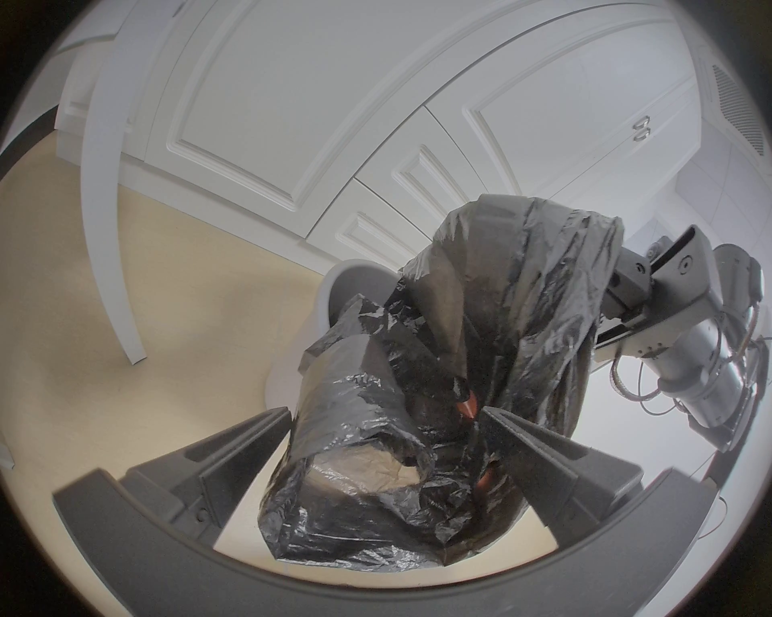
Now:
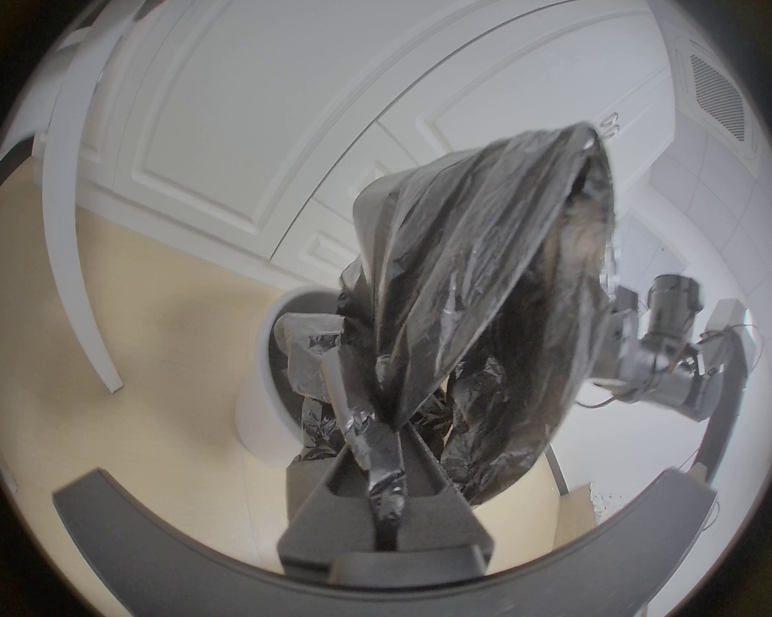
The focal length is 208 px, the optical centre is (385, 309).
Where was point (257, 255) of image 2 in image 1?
[292, 233]
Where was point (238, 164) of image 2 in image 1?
[282, 139]
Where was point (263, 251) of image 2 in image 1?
[299, 229]
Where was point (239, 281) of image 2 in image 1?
[272, 259]
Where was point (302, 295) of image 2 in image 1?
[354, 267]
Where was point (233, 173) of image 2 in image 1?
[275, 147]
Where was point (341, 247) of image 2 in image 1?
[379, 229]
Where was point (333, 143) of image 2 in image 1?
[380, 123]
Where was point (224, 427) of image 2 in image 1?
[252, 405]
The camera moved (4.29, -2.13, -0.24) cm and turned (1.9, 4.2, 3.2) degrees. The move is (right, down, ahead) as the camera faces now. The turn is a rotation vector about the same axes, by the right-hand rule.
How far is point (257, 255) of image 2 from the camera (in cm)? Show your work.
Match in image 1: (292, 233)
Lens distortion: too large to triangulate
Estimated depth: about 42.5 cm
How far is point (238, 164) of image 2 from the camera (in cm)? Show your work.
Match in image 1: (282, 139)
Lens distortion: too large to triangulate
Estimated depth: about 26.8 cm
